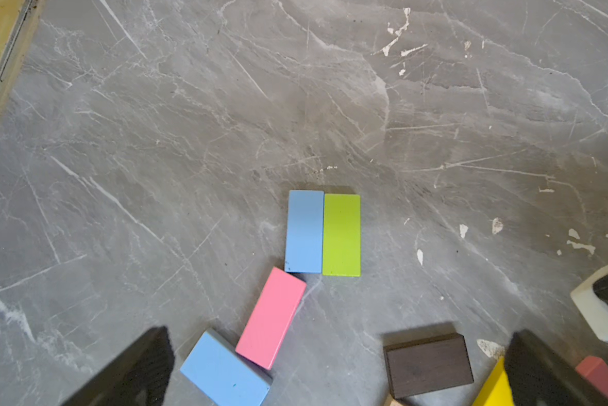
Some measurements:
what's the forward distance to the light blue block located at (x=225, y=378) from the fingertips along the tool axis
=> approximately 3.5 in
what's the forward distance to the pink block located at (x=270, y=318) from the fingertips along the tool axis
=> approximately 4.5 in
what's the forward distance to the green block located at (x=341, y=235) from the fingertips along the tool axis
=> approximately 6.1 in
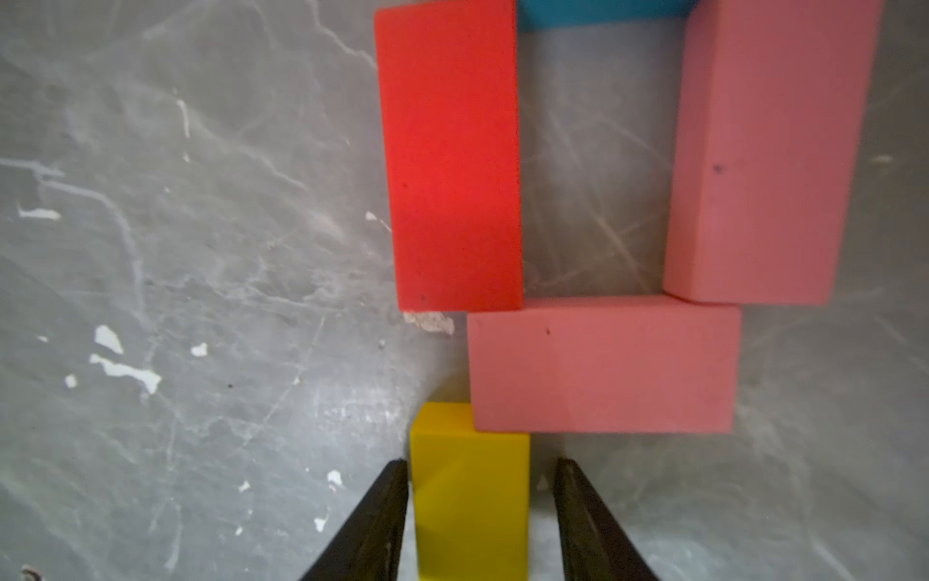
what's the forward distance to the red block located at (x=453, y=156) from the fingertips along the tool axis
=> approximately 0.5 in
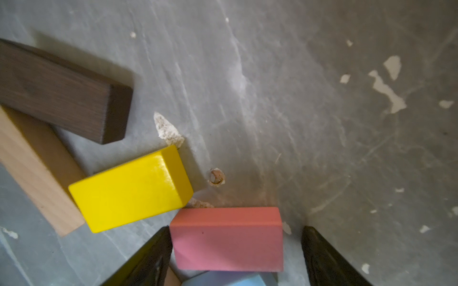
what's the forward distance to the dark brown block located at (x=62, y=94) from the fingertips along the tool axis
=> approximately 0.6 in
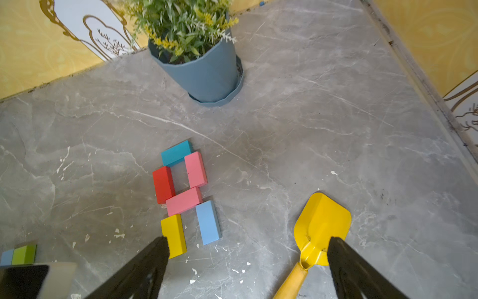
what's the forward distance to the teal block from the fingertips along the tool axis
=> approximately 9.1 in
